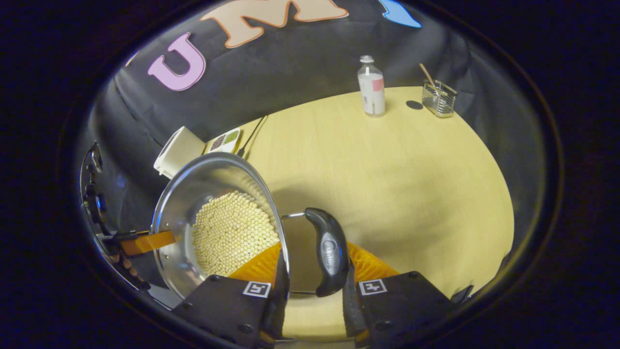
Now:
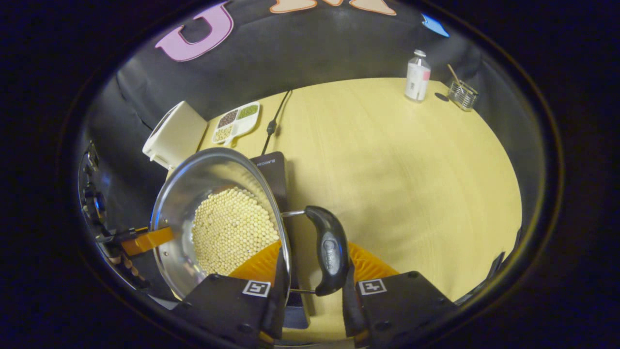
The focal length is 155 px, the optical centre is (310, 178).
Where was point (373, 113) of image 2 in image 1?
[321, 135]
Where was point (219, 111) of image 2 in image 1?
[213, 134]
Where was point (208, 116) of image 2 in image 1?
[205, 138]
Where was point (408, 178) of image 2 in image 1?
[331, 197]
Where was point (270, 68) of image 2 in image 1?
[244, 98]
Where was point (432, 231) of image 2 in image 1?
hidden
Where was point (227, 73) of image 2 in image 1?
[213, 104]
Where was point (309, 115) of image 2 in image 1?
[270, 140]
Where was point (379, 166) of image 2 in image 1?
[307, 187]
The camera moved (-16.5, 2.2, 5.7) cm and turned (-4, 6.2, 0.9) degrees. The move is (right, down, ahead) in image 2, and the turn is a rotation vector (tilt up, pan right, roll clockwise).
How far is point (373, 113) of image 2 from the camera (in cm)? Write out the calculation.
Same point in image 1: (321, 135)
Lens distortion: too large to triangulate
Depth by eye ≈ 32.0 cm
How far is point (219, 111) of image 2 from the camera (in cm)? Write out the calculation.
Same point in image 1: (213, 134)
Lens distortion: too large to triangulate
Depth by eye ≈ 44.2 cm
